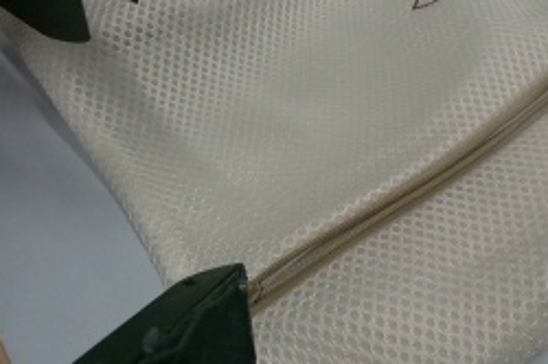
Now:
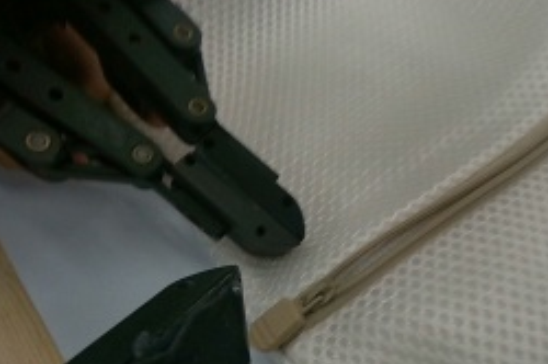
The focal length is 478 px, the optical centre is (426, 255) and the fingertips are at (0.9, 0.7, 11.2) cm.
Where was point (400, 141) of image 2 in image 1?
[332, 161]
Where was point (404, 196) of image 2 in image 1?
[329, 208]
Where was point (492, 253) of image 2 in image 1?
[402, 259]
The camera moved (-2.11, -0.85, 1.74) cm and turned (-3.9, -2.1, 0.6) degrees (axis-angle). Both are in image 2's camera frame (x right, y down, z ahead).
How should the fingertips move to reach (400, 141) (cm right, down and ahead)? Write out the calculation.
Same point in image 1: (332, 161)
Lens distortion: small
With the camera's turn undone = (332, 161) rotated by (3.9, 2.1, -0.6) degrees = (348, 128)
Shift in x = 348 − 400 = -52 px
Pixels from centre = 348 − 426 = -78 px
Depth = (focal length × move right − pixels from centre × move ahead) ÷ shift = (478 × (-2.11) − (-78) × 1.74) ÷ (-52) = (-1008.58 − (-135.72)) ÷ (-52) = -872.86 ÷ (-52) = 16.8 cm
Right of the camera = (x − centre x) × depth ÷ focal length = (400 − 426) × 16.8 ÷ 478 = -0.9 cm
Down from the camera = (y − centre y) × depth ÷ focal length = (141 − 255) × 16.8 ÷ 478 = -4.0 cm
From the fingertips = (right, down, depth) − fingertips = (-0.9, -4.0, 16.8) − (0.9, 0.7, 11.2) = (-1.8, -4.7, 5.6) cm
Between the fingers? no
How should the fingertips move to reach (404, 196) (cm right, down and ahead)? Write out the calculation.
Same point in image 1: (329, 208)
Lens distortion: small
With the camera's turn undone = (329, 208) rotated by (3.9, 2.1, -0.6) degrees = (346, 176)
Shift in x = 346 − 404 = -58 px
Pixels from centre = 346 − 426 = -80 px
Depth = (focal length × move right − pixels from centre × move ahead) ÷ shift = (478 × (-2.11) − (-80) × 1.74) ÷ (-58) = (-1008.58 − (-139.2)) ÷ (-58) = -869.38 ÷ (-58) = 15.0 cm
Right of the camera = (x − centre x) × depth ÷ focal length = (404 − 426) × 15.0 ÷ 478 = -0.7 cm
Down from the camera = (y − centre y) × depth ÷ focal length = (196 − 255) × 15.0 ÷ 478 = -1.9 cm
From the fingertips = (right, down, depth) − fingertips = (-0.7, -1.9, 15.0) − (0.9, 0.7, 11.2) = (-1.6, -2.6, 3.8) cm
Between the fingers? no
